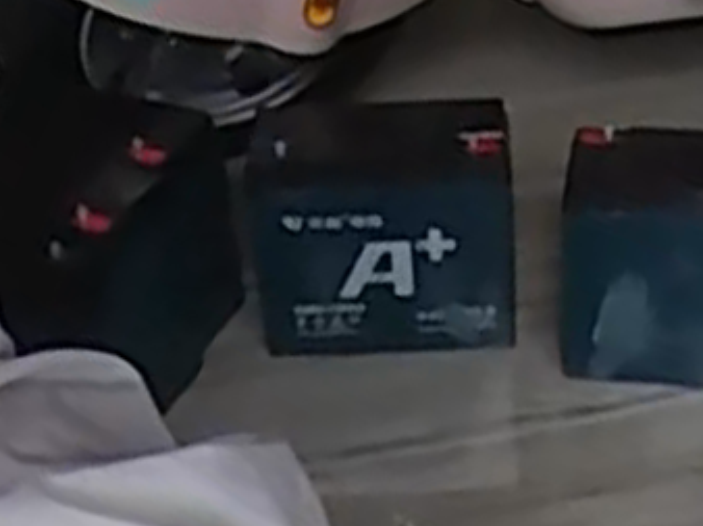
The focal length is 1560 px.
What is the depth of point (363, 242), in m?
1.056
